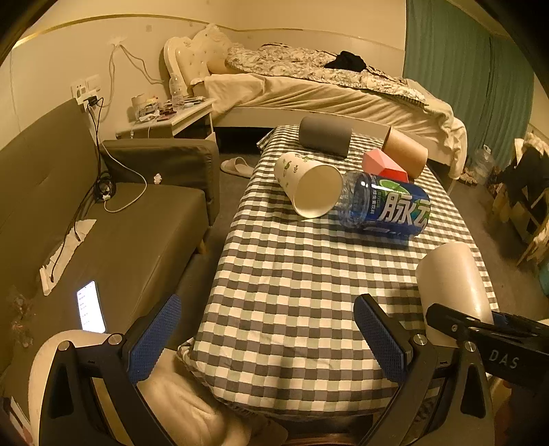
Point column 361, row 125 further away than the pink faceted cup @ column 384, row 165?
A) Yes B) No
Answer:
A
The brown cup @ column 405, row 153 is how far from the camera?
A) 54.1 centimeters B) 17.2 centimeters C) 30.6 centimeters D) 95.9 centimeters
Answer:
C
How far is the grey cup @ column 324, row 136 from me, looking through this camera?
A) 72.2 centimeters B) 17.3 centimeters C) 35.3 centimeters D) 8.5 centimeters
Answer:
C
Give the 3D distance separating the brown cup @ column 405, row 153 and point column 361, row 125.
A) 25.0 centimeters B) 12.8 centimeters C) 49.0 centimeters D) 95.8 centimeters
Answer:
D
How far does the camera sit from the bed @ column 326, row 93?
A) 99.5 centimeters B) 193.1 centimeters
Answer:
A
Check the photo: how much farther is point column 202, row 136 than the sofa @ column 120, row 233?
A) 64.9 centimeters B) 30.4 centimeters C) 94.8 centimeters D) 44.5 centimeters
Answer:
A
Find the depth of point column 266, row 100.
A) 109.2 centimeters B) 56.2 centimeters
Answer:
A
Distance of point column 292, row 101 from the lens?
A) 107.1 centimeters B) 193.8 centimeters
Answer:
A
